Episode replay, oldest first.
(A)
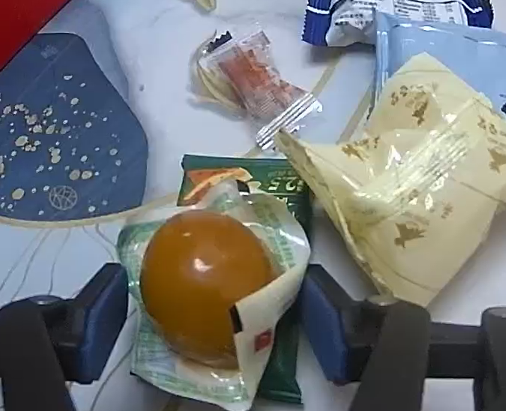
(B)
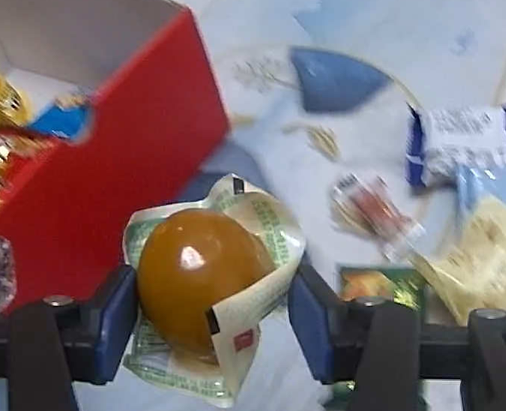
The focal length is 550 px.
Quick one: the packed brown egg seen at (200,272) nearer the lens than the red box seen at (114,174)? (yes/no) yes
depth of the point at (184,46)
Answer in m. 0.333 m
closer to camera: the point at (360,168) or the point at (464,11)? the point at (360,168)
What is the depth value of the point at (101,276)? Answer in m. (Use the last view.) 0.336 m
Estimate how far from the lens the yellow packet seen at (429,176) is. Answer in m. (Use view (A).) 0.150 m
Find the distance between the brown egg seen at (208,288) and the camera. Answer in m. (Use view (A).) 0.128 m
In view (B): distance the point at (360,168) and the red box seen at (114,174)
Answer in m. 0.159 m
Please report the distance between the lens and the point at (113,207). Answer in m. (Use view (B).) 0.328 m
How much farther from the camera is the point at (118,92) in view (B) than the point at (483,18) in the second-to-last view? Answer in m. 0.089 m
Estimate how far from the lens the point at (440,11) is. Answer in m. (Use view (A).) 0.216 m
